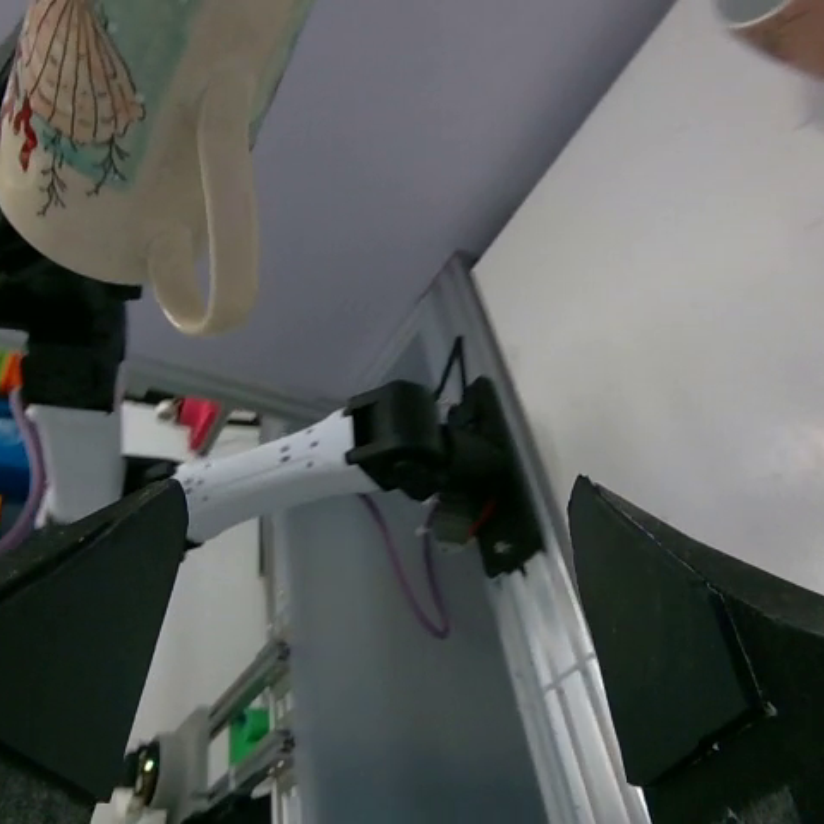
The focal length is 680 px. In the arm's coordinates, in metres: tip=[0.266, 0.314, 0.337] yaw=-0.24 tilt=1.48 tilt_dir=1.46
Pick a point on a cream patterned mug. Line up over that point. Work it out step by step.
Cream patterned mug: at (139, 98)
Where the gripper would land: right of the picture
Offset right in the picture ≈ -0.035 m
Offset up in the picture ≈ 0.129 m
Picture right, in the arm's axes = (cos(yaw), sin(yaw)) = (cos(-0.24), sin(-0.24)) = (0.971, -0.238)
Picture up, in the arm's axes = (-sin(yaw), cos(yaw)) = (0.238, 0.971)
Move = offset right * picture right + offset up * picture up = -0.035 * (0.971, -0.238) + 0.129 * (0.238, 0.971) = (-0.003, 0.134) m
Goal = tip + move = (0.266, 0.314) + (-0.003, 0.134) = (0.263, 0.448) m
Distance to move = sqrt((-0.003)^2 + 0.134^2) = 0.134 m
Lined up before moving (within 0.02 m)? 0.134 >= 0.02, so no
